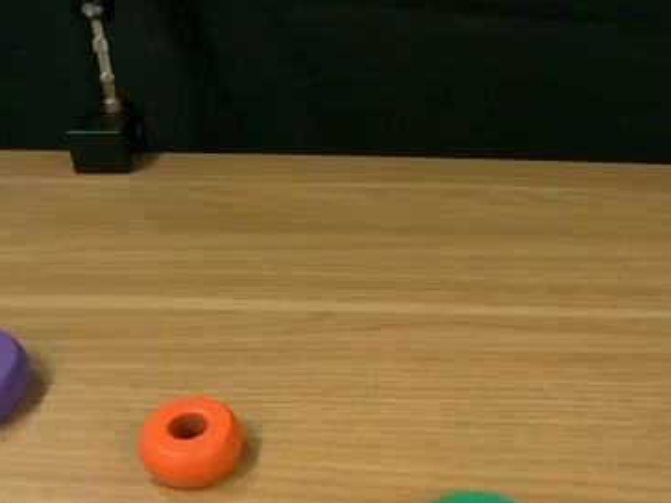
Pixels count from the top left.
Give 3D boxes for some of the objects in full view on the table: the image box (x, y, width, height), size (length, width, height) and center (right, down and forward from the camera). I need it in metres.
1. orange ring: [139, 398, 105, 90]; [0.040, 0.035, 0.021]; [-0.061, 0.085, 0.302] m

